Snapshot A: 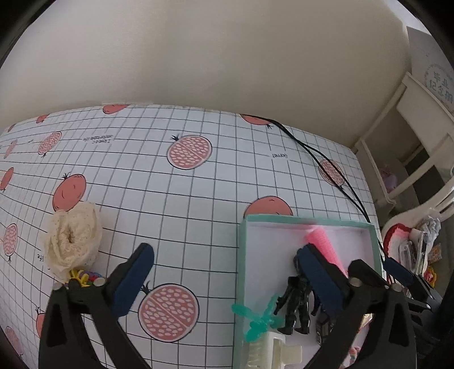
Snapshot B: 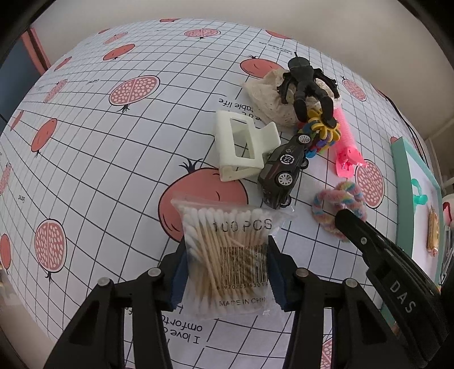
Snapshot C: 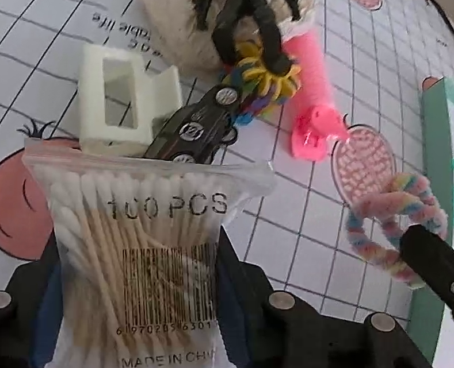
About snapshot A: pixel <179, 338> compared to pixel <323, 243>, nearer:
pixel <179, 338>
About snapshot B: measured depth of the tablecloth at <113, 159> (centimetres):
13.8
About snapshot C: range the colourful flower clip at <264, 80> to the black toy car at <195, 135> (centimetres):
4.5
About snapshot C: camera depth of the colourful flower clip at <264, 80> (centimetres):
16.8
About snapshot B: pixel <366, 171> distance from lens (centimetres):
16.3
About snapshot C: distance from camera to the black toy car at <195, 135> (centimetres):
15.5
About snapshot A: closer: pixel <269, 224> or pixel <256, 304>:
pixel <256, 304>
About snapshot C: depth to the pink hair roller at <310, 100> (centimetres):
19.8
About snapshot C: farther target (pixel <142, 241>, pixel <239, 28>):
pixel <239, 28>
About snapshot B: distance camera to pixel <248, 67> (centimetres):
19.4
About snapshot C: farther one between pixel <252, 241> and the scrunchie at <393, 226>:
pixel <252, 241>
